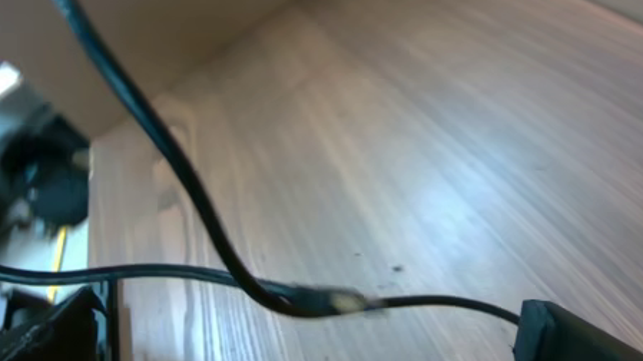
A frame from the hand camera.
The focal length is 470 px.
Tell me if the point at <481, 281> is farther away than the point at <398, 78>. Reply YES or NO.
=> NO
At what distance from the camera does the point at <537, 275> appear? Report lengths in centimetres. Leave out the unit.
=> 42.2
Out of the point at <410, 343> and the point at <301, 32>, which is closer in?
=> point at <410, 343>
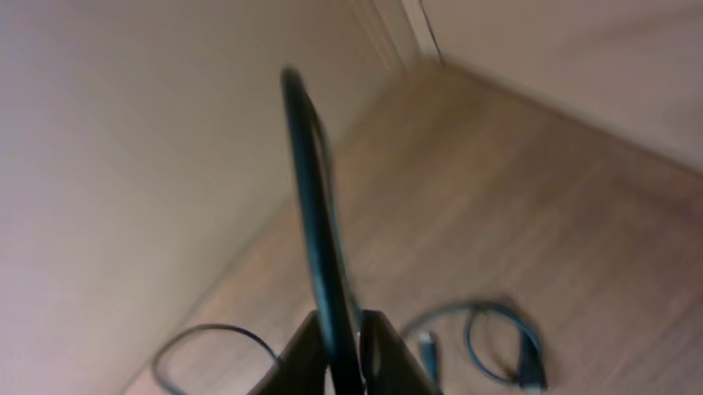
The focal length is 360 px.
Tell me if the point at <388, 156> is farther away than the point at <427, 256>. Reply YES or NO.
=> YES
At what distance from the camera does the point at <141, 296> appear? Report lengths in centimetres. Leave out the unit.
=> 45.3
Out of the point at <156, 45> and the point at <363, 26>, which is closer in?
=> point at <156, 45>
